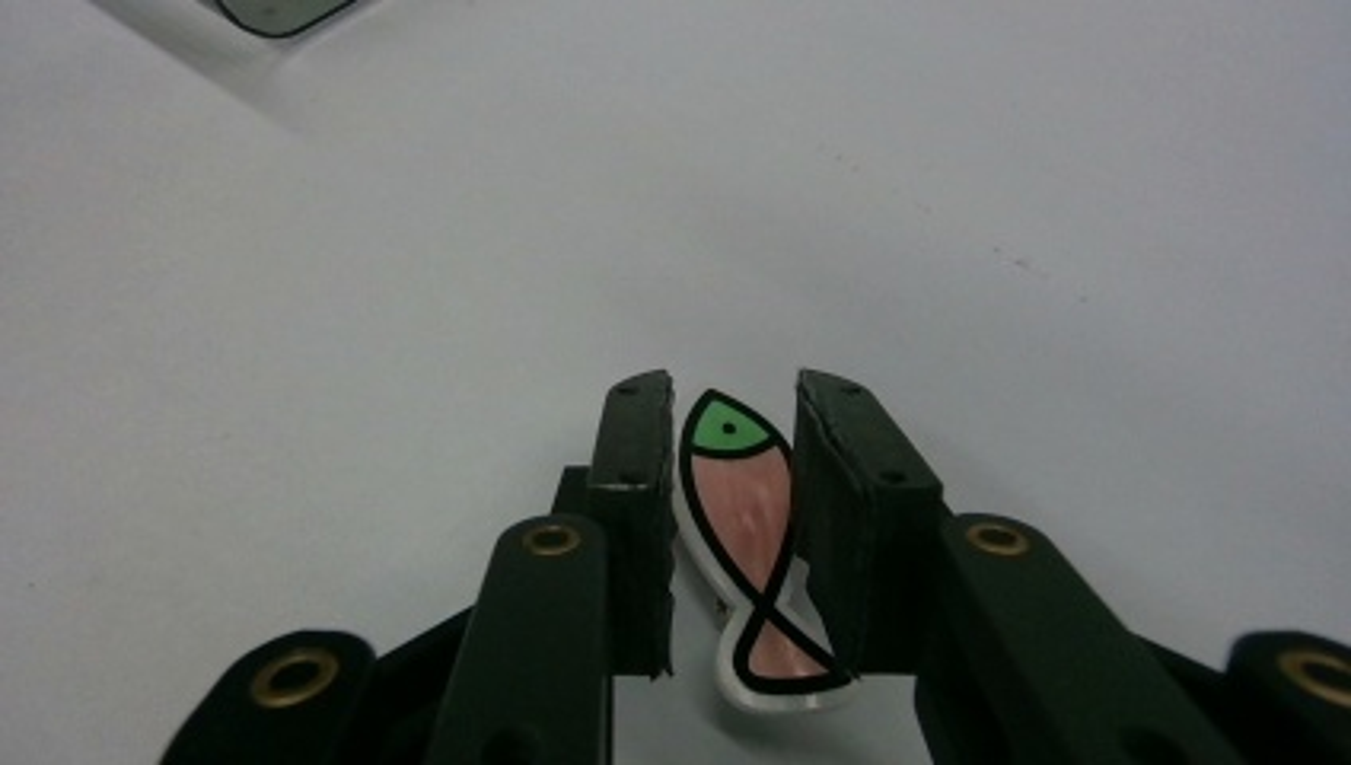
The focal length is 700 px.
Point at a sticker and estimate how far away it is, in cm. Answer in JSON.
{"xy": [782, 677], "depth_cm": 9.2}
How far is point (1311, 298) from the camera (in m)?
0.15
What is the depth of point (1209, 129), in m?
0.18
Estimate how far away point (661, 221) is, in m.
0.15
